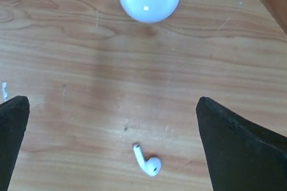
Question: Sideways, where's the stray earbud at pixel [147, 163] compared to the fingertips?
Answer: 2.8 centimetres to the right

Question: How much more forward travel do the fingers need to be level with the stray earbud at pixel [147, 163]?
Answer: 1.9 centimetres

